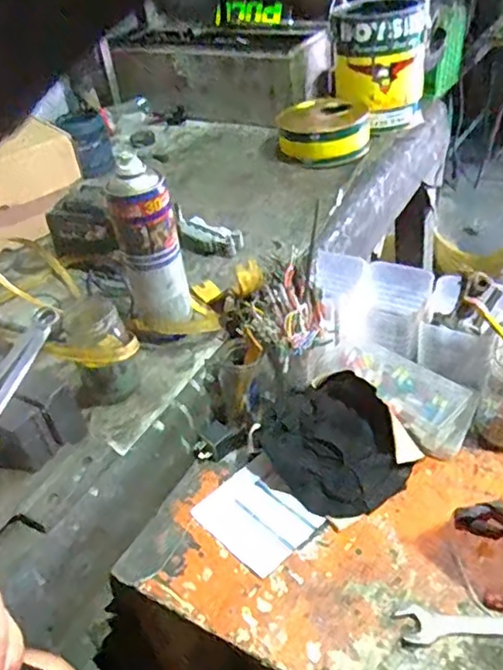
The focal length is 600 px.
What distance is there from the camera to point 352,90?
1.08 metres

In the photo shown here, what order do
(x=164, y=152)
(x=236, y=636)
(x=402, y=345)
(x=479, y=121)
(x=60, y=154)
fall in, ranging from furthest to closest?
(x=479, y=121) > (x=164, y=152) > (x=60, y=154) > (x=402, y=345) > (x=236, y=636)

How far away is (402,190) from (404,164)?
4.7cm

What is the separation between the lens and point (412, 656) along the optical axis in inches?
19.29

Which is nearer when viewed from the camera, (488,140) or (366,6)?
(366,6)

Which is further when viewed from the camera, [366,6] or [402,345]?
[366,6]

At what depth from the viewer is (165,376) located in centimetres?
67.6

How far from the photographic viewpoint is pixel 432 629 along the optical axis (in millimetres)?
502

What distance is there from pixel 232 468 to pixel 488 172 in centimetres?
176.7

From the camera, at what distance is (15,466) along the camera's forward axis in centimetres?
53.8

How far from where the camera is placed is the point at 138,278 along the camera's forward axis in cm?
67.3

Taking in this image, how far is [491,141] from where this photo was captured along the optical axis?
211.0 cm

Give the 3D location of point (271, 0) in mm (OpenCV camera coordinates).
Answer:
(42, -708, 1265)

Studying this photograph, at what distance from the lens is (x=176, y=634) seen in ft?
2.47

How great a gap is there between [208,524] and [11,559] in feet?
0.61

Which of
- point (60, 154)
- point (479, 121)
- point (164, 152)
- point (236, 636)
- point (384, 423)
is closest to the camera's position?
point (236, 636)

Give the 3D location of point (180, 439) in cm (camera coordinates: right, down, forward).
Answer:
(-7.6, 11.3, 64.5)

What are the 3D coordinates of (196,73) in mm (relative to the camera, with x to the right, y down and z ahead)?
(-112, -536, 1223)

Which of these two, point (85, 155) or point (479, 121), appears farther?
point (479, 121)

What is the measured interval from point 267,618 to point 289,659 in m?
0.04

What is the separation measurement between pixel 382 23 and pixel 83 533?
0.94m

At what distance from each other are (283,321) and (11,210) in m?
0.47

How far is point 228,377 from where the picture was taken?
67.1 cm
